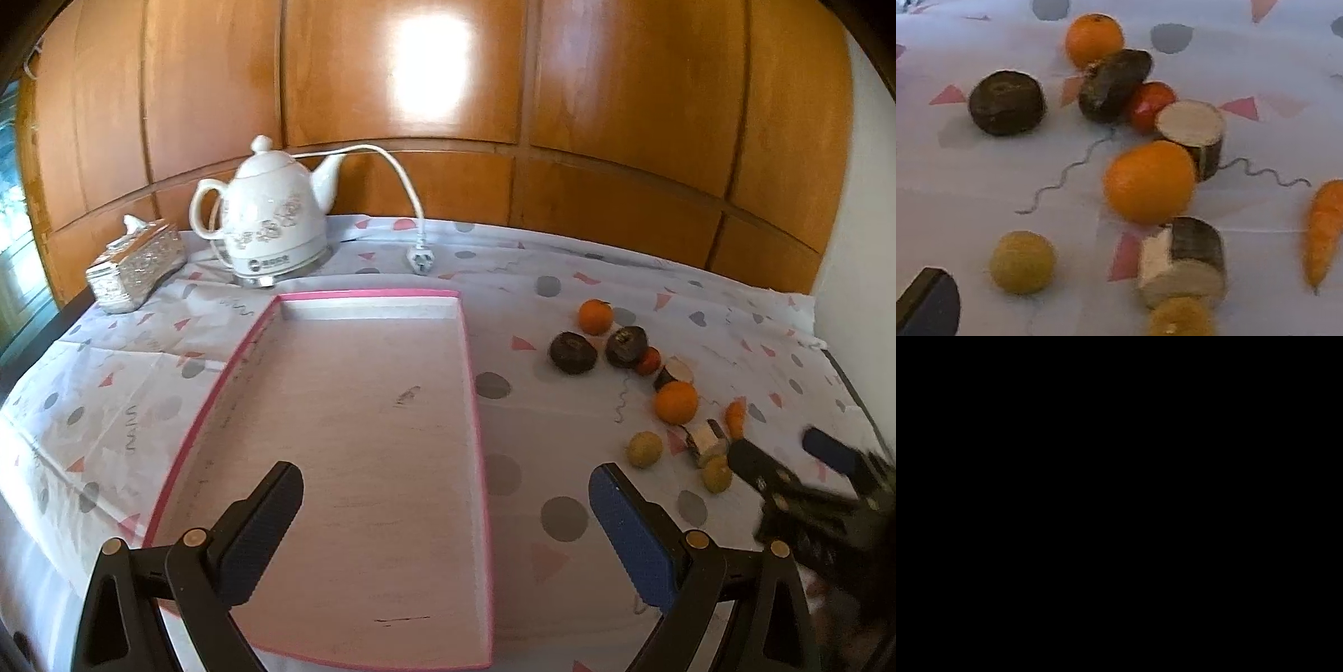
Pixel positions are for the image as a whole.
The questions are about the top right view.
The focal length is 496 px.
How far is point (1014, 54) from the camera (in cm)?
33.3
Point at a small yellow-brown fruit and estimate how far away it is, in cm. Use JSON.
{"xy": [1181, 332], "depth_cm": 15.7}
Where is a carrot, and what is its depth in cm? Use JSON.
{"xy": [1328, 217], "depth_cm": 20.7}
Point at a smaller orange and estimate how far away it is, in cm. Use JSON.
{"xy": [1095, 39], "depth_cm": 30.5}
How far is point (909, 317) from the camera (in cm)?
8.1
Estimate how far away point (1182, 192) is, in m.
0.210
